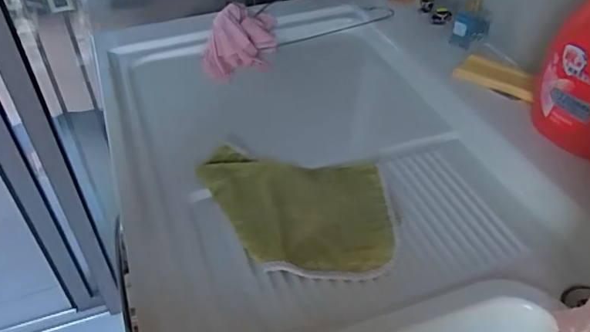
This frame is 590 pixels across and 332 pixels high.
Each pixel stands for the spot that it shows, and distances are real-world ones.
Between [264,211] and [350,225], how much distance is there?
0.10 meters

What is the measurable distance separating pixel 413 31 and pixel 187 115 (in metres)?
0.50

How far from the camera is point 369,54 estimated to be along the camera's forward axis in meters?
0.95

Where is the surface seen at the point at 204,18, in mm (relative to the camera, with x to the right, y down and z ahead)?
(-167, -273, 933)

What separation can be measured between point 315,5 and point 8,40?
586 millimetres

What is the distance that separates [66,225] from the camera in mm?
1326

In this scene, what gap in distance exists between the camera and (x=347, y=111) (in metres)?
1.06

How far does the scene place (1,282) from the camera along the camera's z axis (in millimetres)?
1702

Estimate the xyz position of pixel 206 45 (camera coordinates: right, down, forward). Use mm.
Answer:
(-158, -213, 894)

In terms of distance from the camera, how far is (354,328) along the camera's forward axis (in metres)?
0.50

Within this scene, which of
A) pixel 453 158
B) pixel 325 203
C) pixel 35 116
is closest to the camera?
pixel 325 203

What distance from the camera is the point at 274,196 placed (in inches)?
24.12

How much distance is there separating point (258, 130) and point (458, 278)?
632 millimetres

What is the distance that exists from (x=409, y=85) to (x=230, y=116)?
0.38 metres

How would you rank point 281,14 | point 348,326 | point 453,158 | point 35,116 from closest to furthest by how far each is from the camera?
1. point 348,326
2. point 453,158
3. point 281,14
4. point 35,116

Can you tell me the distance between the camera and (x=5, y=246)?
1.77 metres

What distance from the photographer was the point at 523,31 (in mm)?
789

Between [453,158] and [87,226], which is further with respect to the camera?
[87,226]

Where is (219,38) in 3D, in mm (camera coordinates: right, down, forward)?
(-130, -220, 866)

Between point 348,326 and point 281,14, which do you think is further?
point 281,14

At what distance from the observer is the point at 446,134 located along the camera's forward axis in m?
0.74

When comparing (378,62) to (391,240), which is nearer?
(391,240)

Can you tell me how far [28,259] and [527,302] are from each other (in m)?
1.69
